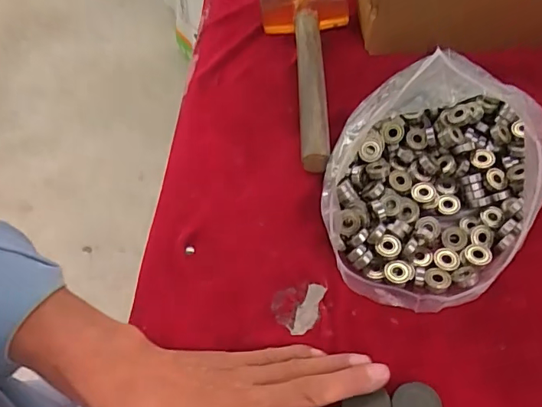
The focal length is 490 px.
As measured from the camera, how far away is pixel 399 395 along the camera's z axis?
32.9cm

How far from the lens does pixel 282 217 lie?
0.452 meters

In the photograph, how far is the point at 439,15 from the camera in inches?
21.19

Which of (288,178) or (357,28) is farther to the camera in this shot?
(357,28)

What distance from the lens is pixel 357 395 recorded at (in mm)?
324

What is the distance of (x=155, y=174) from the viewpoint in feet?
4.975

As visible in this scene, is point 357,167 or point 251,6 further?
point 251,6

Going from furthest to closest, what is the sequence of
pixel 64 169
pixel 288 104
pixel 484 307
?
pixel 64 169 → pixel 288 104 → pixel 484 307

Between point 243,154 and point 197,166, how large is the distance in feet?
0.161

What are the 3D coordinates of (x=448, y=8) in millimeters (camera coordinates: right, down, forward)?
(190, -208, 526)

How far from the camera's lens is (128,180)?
154.0 centimetres

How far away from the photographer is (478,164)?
17.47 inches

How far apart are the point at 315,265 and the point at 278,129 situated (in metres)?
0.171

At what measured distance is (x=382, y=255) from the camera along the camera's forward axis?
0.403 metres

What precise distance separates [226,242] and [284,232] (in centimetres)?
5.3

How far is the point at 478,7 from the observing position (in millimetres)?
530

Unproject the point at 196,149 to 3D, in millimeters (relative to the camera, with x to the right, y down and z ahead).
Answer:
(-77, -56, 523)

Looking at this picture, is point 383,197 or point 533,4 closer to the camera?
point 383,197

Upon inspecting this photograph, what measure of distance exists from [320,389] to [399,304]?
0.107m

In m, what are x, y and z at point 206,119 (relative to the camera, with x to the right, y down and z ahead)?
(-0.070, -0.090, 0.545)

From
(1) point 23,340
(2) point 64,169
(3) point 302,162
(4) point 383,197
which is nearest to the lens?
(1) point 23,340

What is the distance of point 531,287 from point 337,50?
388 mm

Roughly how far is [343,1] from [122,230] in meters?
1.144
